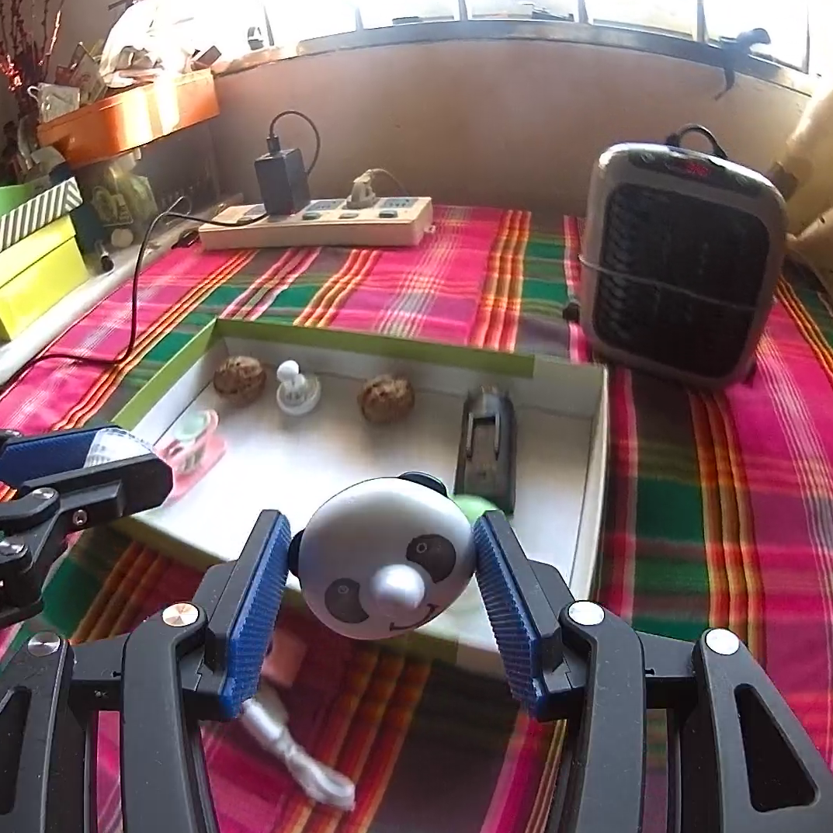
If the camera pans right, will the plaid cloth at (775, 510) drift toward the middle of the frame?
Yes
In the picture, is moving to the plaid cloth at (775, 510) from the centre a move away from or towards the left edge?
Away from
